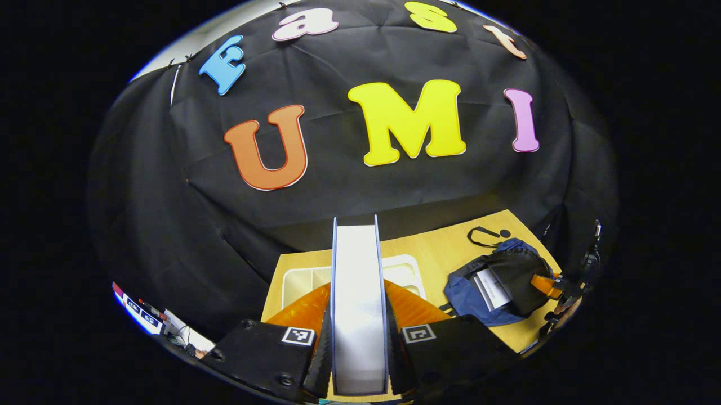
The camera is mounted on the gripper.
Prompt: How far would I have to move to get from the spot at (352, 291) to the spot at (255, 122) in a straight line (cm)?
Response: 42.4 centimetres

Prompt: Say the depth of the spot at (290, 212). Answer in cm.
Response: 43.3 centimetres

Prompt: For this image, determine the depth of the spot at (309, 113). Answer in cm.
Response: 31.8 centimetres

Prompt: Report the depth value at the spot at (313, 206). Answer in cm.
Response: 42.2 centimetres

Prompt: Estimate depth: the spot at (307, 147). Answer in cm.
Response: 35.6 centimetres

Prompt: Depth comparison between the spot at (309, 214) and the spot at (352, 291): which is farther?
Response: The spot at (309, 214)

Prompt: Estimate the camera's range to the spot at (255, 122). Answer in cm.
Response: 32.4 centimetres

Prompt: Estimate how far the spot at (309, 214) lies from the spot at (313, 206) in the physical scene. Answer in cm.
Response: 2.8 centimetres

